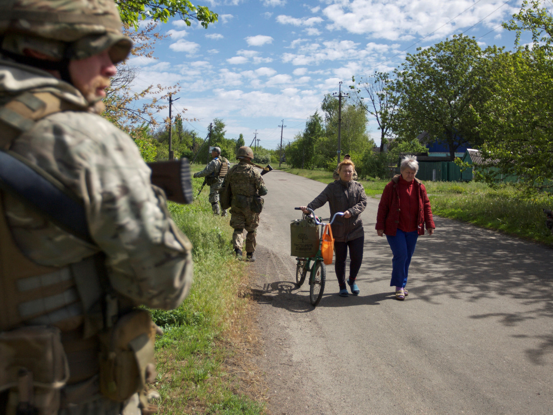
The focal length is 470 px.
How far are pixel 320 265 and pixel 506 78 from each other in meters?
11.4

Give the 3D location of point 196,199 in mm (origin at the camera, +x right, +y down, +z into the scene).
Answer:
(-2635, -257, 15512)

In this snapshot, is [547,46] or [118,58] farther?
[547,46]

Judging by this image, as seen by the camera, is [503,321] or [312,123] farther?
[312,123]

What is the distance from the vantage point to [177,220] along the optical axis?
32.1 ft

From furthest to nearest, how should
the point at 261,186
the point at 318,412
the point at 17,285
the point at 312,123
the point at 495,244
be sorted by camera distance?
the point at 312,123
the point at 495,244
the point at 261,186
the point at 318,412
the point at 17,285

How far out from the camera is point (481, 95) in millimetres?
40915

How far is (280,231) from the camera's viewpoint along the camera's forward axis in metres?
11.8

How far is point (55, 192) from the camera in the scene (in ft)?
4.03

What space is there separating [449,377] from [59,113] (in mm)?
3955

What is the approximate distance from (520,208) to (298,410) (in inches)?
466

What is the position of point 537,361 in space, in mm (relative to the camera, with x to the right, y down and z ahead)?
(2452, 1443, 4483)

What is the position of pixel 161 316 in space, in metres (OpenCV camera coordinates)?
(-1.17, 1.10, 4.80)

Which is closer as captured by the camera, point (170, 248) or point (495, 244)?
point (170, 248)

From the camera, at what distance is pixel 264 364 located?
436 cm

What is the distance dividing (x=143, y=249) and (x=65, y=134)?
1.20ft

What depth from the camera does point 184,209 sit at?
1226 centimetres

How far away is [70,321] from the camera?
139 centimetres

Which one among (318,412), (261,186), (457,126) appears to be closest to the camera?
(318,412)

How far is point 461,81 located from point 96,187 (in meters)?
44.4

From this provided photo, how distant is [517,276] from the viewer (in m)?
7.54

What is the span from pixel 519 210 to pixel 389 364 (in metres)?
10.5

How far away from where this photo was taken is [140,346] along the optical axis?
1.49 meters
